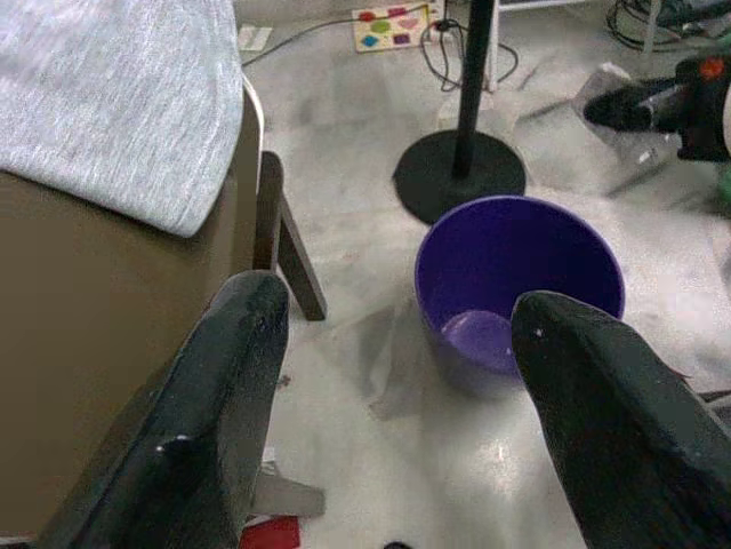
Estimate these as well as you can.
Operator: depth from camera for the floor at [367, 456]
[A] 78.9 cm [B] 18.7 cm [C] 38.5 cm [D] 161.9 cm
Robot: [A] 78.9 cm
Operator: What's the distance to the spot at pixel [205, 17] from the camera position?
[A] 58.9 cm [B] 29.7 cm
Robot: [B] 29.7 cm
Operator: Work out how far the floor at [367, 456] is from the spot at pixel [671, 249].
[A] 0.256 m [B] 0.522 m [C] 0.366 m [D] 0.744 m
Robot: [D] 0.744 m
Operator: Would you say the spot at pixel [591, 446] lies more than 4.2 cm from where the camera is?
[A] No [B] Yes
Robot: [B] Yes
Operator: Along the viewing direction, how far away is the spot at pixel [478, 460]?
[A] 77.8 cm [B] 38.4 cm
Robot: [A] 77.8 cm
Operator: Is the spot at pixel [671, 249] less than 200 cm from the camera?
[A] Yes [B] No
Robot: [A] Yes
